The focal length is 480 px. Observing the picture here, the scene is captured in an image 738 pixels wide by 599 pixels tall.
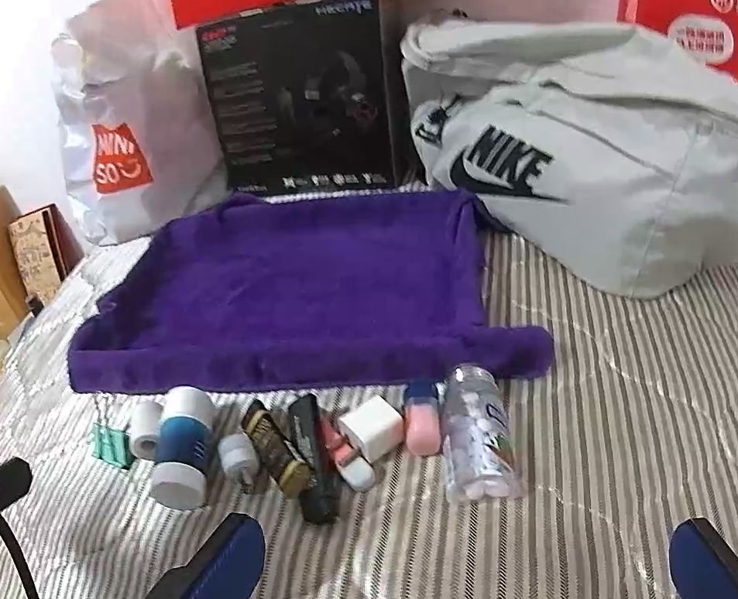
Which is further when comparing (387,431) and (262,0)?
(262,0)

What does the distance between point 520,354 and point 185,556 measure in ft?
0.78

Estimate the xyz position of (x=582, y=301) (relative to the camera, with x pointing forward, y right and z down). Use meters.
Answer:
(0.348, 0.166, -0.002)

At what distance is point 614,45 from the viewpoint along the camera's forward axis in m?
0.31

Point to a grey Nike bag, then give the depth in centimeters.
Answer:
(622, 166), 29.0 centimeters

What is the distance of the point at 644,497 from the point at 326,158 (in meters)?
0.46

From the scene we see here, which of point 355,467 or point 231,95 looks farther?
point 231,95

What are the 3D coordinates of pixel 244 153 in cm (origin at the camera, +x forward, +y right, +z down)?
(54.1, -15.3, -17.6)

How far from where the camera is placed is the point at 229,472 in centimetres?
26.3

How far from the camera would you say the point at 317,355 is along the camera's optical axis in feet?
0.99

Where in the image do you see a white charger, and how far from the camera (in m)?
[372, 433], 0.257 m

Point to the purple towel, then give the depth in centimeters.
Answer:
(304, 290), 40.4 centimeters

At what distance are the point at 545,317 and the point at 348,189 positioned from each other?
0.975 feet

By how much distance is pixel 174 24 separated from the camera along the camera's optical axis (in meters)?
0.46

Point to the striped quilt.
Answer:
[653,445]

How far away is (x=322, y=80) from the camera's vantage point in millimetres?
467

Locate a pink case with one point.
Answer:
(422, 426)

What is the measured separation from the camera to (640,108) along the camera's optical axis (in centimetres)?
27.9

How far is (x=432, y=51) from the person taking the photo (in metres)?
0.39

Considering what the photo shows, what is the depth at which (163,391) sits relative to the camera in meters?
0.34

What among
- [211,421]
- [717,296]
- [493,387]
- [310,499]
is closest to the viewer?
[310,499]

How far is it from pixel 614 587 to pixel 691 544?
14.5cm

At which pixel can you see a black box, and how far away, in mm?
(304, 97), 482 mm
